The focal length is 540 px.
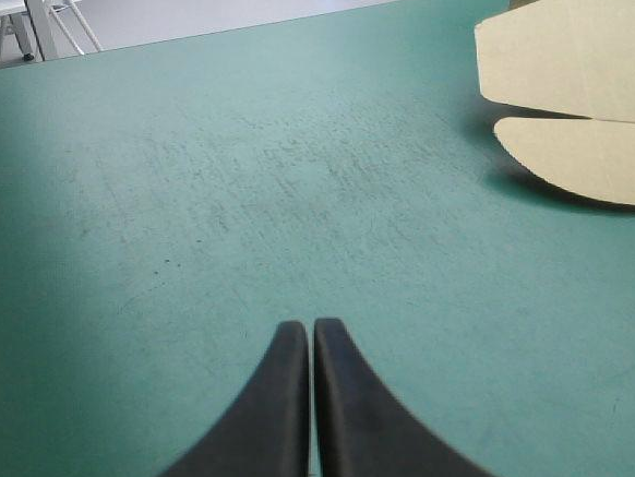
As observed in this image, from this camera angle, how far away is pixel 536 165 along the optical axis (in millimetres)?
466

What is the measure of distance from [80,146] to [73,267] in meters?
0.175

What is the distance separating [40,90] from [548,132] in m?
0.542

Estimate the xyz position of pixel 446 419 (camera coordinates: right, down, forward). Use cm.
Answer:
(7.2, 10.1, 30.8)

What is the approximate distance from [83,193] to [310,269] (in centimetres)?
21.7

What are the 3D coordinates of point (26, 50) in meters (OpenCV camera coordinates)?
(-1.338, -0.866, 2.446)

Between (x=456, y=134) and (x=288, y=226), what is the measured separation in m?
0.219

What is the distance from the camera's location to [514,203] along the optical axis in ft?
1.503

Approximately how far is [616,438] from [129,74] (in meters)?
0.601

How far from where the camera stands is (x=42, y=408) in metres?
0.310

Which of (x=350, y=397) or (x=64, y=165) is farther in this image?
(x=64, y=165)

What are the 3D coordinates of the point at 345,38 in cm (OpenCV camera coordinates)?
(3.8, -27.6, 73.6)

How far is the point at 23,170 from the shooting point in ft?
1.603

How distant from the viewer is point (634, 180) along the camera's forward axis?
1.523 feet

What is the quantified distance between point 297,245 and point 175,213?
109 mm

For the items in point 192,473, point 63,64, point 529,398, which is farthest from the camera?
point 63,64

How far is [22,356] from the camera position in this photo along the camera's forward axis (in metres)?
0.336

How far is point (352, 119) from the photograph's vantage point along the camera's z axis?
56.4 centimetres

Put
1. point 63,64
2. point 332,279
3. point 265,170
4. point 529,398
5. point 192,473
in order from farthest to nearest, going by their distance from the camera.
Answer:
point 63,64
point 265,170
point 332,279
point 529,398
point 192,473

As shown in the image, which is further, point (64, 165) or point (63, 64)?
point (63, 64)

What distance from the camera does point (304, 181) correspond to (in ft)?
1.569

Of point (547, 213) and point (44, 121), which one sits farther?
point (44, 121)

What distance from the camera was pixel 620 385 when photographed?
32.7 cm
